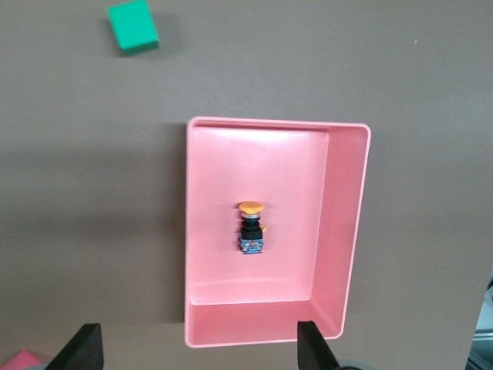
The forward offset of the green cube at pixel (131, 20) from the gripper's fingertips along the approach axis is 27.9 centimetres.
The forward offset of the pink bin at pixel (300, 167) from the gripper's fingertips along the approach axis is 38.2 centimetres.
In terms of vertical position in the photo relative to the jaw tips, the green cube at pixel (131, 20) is further up.
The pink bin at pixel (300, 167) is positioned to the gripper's right.
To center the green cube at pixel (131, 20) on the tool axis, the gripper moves 9.9 centimetres left and 26.1 centimetres up.
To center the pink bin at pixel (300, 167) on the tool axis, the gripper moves 14.2 centimetres right and 8.0 centimetres up.
